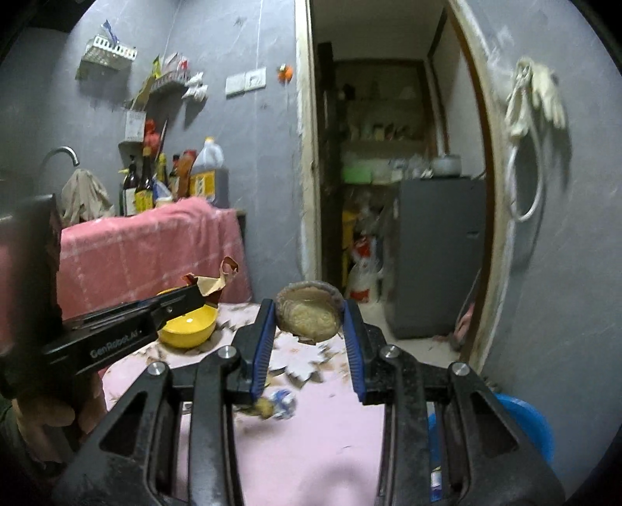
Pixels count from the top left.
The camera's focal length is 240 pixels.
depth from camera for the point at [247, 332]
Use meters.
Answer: About 0.091 meters from the camera.
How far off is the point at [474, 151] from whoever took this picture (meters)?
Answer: Around 1.065 meters.
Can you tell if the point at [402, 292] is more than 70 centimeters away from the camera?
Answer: Yes
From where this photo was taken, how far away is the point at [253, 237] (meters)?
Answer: Approximately 0.845 meters.
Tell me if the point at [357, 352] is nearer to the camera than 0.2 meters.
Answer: Yes
